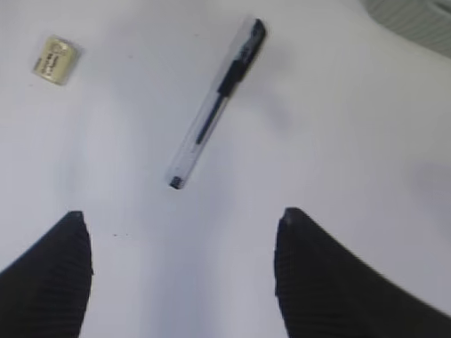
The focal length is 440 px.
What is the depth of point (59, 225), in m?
0.107
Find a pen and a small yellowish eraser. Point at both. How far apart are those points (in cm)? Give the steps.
Pen: pixel (235, 72), depth ≈ 34.2 cm
Small yellowish eraser: pixel (55, 62), depth ≈ 34.3 cm
Gap in the image plane ≈ 14.1 cm
Depth gap = 34.3 - 34.2 = 0.1 cm
Straight-line distance = sqrt(gap in the image plane^2 + depth gap^2) = sqrt(14.1^2 + 0.1^2) = 14.1 cm
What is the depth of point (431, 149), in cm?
33.7
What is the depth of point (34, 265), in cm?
8.8
